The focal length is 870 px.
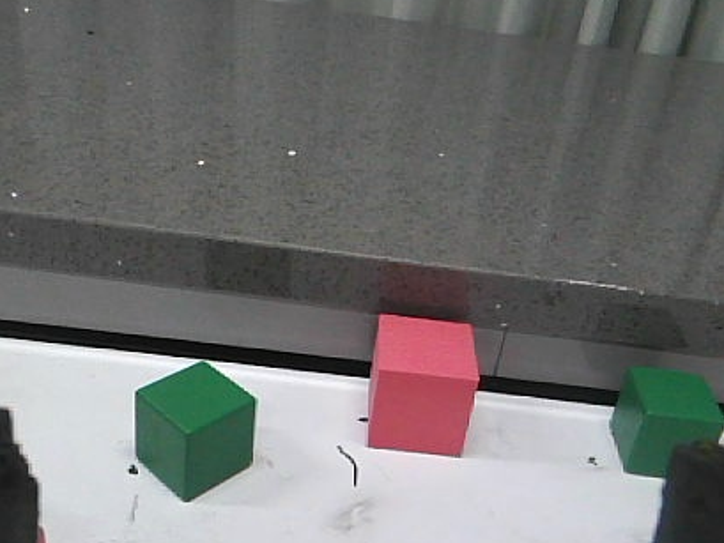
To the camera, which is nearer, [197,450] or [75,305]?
[197,450]

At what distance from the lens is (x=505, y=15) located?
3.630ft

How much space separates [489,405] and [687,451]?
0.49m

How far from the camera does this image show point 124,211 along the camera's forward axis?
55.8 cm

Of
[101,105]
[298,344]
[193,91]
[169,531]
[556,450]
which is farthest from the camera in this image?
[193,91]

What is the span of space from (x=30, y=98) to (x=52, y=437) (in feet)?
1.05

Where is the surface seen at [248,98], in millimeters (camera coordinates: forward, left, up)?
(770, 100, 153)

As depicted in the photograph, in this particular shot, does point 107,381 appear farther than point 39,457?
Yes

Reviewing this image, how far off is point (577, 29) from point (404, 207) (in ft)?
2.06

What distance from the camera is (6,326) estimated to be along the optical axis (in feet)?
1.94

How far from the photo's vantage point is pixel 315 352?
0.59m

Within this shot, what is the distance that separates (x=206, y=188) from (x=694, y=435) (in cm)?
35.3

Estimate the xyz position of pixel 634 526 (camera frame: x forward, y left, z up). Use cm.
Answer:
(49.8, -15.7, -14.7)

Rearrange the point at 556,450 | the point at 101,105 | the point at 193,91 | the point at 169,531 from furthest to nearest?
the point at 193,91 > the point at 101,105 > the point at 556,450 > the point at 169,531

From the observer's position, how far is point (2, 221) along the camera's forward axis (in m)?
0.54

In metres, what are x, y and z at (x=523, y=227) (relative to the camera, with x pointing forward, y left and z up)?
(0.609, -0.113, 0.031)

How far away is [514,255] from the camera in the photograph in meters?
0.57

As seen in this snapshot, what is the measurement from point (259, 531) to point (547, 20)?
0.87 metres

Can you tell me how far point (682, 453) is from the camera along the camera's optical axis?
94 mm

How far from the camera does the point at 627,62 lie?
104.3 cm

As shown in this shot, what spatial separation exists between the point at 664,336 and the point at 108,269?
0.36m

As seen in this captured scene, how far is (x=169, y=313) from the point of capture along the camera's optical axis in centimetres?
57.7

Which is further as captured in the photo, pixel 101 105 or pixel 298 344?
pixel 101 105
